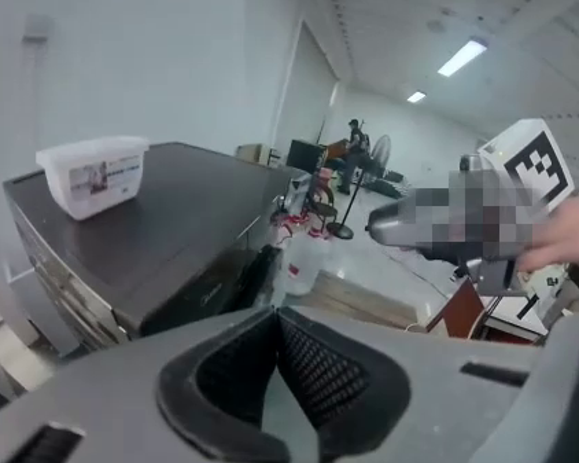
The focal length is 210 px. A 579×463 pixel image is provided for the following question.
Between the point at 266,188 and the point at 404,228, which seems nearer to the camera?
the point at 404,228

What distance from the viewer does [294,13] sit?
1.382 metres

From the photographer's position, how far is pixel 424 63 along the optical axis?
2.632m

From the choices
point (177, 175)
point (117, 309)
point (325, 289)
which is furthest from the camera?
point (325, 289)

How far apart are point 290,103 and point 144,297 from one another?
3051 millimetres

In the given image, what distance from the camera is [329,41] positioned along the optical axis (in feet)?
8.607

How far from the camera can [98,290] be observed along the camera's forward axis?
0.557 feet

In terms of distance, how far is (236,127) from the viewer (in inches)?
59.20

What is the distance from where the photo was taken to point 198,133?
3.783ft

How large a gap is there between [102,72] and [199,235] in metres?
0.858

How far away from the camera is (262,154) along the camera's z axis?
6.413 feet

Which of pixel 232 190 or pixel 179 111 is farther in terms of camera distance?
pixel 179 111

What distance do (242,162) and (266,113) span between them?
1.508 metres

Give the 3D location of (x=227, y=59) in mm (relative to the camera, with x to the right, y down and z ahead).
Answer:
(-391, -1108, 1035)

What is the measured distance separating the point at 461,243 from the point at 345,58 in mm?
5084

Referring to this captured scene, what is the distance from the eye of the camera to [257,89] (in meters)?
1.506

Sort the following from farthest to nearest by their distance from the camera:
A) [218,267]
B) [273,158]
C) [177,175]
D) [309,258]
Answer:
[273,158]
[309,258]
[177,175]
[218,267]

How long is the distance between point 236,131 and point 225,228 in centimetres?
148.1

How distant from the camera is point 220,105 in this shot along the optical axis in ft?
3.946

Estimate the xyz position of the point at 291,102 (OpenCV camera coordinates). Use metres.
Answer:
(0.054, -1.838, 2.619)

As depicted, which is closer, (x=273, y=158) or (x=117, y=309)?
(x=117, y=309)

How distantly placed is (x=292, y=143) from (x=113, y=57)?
2.326 meters

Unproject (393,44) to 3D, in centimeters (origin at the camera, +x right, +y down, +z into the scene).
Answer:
(176.3, -293.9, 239.7)
